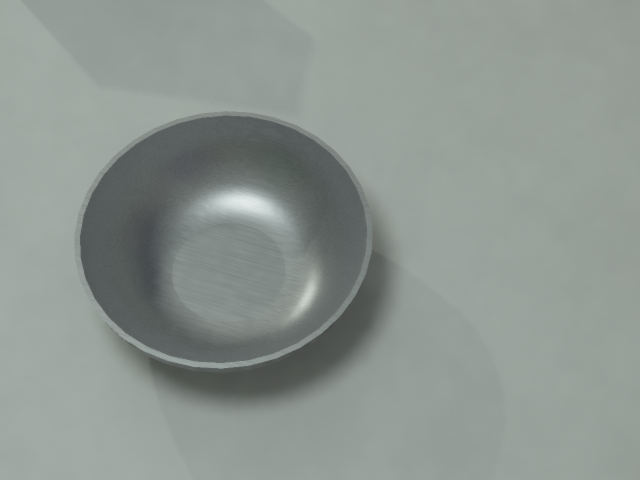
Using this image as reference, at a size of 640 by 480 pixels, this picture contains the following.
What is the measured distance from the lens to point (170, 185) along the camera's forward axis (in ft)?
2.55

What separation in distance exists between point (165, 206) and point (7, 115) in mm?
125

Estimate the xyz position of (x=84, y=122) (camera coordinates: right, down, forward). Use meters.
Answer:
(-0.143, -0.071, 0.821)

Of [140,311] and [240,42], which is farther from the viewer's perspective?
[240,42]

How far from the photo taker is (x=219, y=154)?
78.0cm

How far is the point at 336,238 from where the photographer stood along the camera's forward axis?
0.76 meters

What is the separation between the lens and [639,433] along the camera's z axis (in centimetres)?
71.7

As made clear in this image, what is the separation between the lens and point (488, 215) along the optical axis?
786 mm

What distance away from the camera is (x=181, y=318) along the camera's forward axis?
0.75 m

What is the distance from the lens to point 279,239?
2.537ft

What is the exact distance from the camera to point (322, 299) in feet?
2.44

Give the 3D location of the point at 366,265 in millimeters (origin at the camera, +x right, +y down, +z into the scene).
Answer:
(25, 14, 716)

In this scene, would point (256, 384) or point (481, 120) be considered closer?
point (256, 384)

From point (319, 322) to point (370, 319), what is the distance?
0.126 feet

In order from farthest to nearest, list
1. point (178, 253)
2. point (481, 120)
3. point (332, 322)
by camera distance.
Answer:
1. point (481, 120)
2. point (178, 253)
3. point (332, 322)

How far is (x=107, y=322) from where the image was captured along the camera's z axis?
2.294ft

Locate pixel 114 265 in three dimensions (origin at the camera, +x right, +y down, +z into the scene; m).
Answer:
(-0.114, 0.014, 0.749)

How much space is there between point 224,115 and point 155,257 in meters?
0.09

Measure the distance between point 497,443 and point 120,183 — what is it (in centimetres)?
25.2

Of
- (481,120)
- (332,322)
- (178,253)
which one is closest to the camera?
(332,322)

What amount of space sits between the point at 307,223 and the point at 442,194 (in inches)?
3.30

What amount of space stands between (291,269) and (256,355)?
0.209ft
